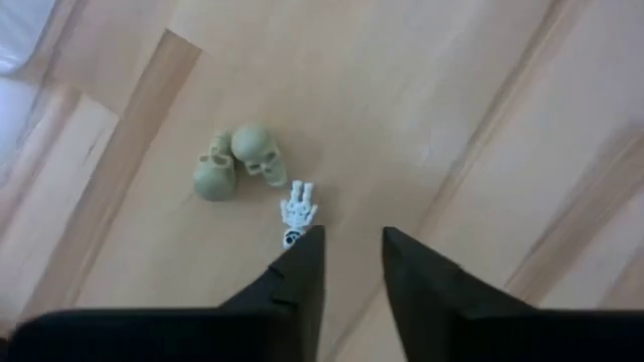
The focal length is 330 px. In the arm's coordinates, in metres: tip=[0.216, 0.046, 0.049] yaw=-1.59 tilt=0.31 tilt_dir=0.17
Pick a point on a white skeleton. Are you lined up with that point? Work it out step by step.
White skeleton: pixel (298, 209)
Spot straight below the gripper: (352, 215)
Error right in the image ≈ -0.027 m
Error up in the image ≈ 0.003 m
Image right, in the arm's axes = (cos(yaw), sin(yaw)) = (cos(-1.59), sin(-1.59)) = (-0.019, -1.000)
Image up, in the arm's axes = (-sin(yaw), cos(yaw)) = (1.000, -0.019)
Move = error right × image right + error up × image up = -0.027 × (-0.019, -1.000) + 0.003 × (1.000, -0.019) = (0.004, 0.027) m
Goal = tip + move = (0.216, 0.046) + (0.004, 0.027) = (0.220, 0.073) m
Distance to move = √(0.004² + 0.027²) = 0.027 m
Lined up (within 0.02 m)? 0.027 ≥ 0.02, so no
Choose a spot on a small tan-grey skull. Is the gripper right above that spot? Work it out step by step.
Small tan-grey skull: pixel (256, 151)
Spot straight below the gripper: (352, 215)
Error right in the image ≈ -0.045 m
Error up in the image ≈ 0.033 m
Image right, in the arm's axes = (cos(yaw), sin(yaw)) = (cos(-1.59), sin(-1.59)) = (-0.019, -1.000)
Image up, in the arm's axes = (-sin(yaw), cos(yaw)) = (1.000, -0.019)
Move = error right × image right + error up × image up = -0.045 × (-0.019, -1.000) + 0.033 × (1.000, -0.019) = (0.034, 0.044) m
Goal = tip + move = (0.216, 0.046) + (0.034, 0.044) = (0.250, 0.090) m
Distance to move = √(0.034² + 0.044²) = 0.056 m
Lined up (within 0.02 m)? 0.056 ≥ 0.02, so no
